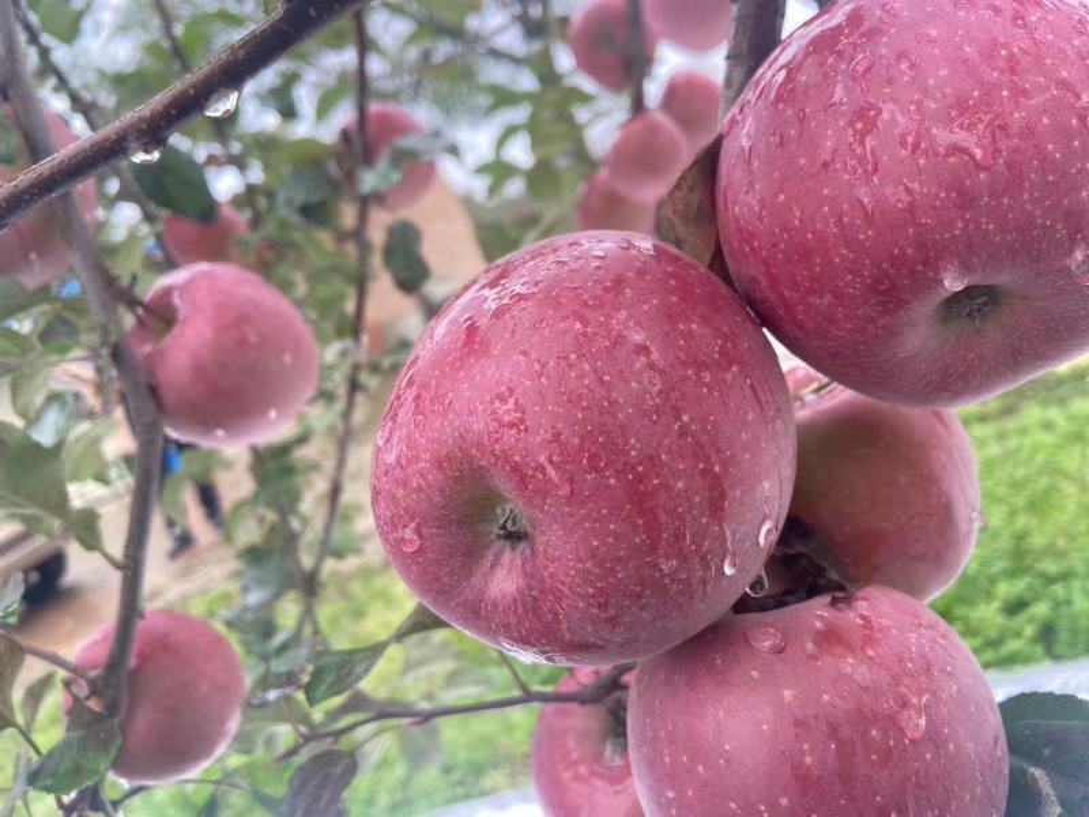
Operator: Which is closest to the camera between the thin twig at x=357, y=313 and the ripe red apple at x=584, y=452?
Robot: The ripe red apple.
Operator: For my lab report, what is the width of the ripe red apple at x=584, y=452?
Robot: About 8.4 centimeters.
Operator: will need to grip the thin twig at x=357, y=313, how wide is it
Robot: About 0.5 centimeters.
